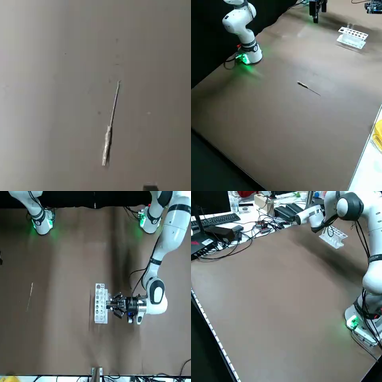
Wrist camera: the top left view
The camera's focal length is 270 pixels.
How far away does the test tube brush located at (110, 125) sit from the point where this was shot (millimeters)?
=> approx. 621 mm
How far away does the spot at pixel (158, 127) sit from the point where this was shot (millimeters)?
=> approx. 621 mm
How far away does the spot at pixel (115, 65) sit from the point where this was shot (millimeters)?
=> approx. 617 mm
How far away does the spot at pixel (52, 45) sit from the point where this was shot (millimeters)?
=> approx. 614 mm
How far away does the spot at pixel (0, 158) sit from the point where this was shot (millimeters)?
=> approx. 619 mm
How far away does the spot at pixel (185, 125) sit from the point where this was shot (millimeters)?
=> approx. 621 mm
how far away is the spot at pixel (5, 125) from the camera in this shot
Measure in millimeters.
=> approx. 617 mm
